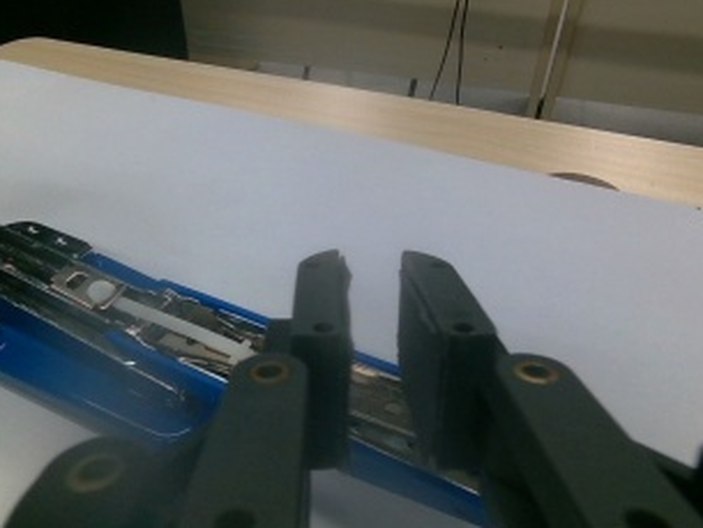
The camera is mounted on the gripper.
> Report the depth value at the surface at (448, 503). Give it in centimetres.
roughly 9.6 cm
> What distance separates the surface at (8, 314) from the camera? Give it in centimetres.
roughly 16.1 cm
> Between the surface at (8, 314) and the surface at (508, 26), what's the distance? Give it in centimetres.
roughly 129.3 cm
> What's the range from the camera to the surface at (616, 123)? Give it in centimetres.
roughly 126.7 cm
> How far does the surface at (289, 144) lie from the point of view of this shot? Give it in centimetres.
roughly 27.5 cm
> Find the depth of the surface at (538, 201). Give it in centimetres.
roughly 23.2 cm
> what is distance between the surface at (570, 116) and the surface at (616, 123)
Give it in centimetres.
roughly 10.7 cm
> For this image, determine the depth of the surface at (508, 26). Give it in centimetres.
roughly 120.7 cm
